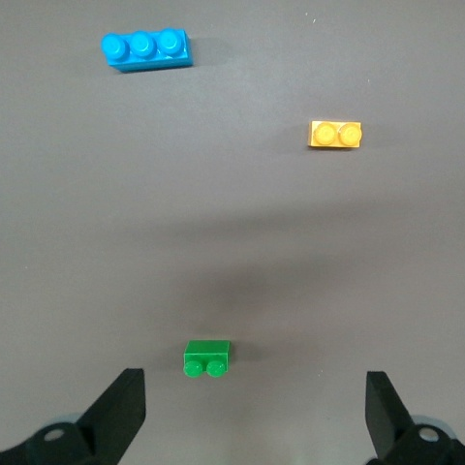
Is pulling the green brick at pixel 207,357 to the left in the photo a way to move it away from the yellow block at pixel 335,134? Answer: yes
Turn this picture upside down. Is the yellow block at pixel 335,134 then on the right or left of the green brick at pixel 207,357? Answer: left
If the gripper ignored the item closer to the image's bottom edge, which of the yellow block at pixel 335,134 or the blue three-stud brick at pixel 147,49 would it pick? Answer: the blue three-stud brick
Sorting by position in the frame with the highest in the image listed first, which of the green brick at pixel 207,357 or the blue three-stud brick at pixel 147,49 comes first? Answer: the blue three-stud brick
